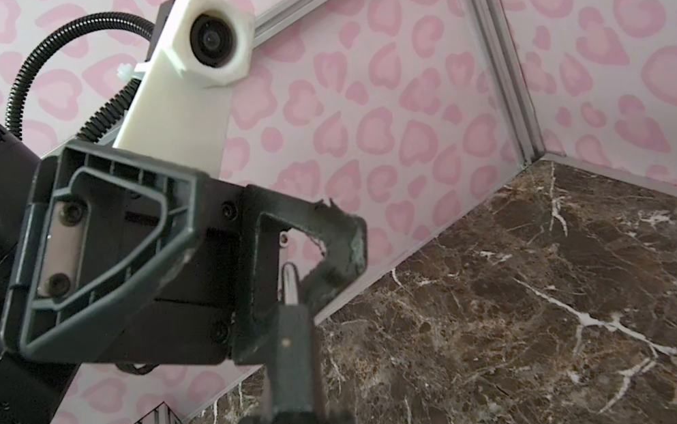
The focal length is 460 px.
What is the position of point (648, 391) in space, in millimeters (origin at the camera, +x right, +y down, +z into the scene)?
(269, 146, 448)

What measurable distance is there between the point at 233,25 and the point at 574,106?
2.137 ft

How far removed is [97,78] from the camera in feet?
1.83

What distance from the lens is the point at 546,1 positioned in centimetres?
64.1

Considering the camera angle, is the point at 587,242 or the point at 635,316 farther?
the point at 587,242

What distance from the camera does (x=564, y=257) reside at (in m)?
0.60

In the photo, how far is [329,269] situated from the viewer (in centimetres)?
13.7

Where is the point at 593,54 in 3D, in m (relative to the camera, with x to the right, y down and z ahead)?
(0.329, -0.196, 0.629)

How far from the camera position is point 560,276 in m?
0.58

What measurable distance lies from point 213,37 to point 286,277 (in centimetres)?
10.5

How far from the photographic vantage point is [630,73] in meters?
0.60

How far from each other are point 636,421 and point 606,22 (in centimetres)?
42.0

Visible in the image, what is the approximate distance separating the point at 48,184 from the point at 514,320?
1.719ft

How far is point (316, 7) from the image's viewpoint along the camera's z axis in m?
0.61

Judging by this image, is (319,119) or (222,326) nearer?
(222,326)

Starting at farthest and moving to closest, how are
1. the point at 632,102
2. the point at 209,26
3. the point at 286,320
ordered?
the point at 632,102, the point at 209,26, the point at 286,320

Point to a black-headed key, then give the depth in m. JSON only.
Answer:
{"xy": [293, 382], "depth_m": 0.088}

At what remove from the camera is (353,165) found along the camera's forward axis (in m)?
0.74
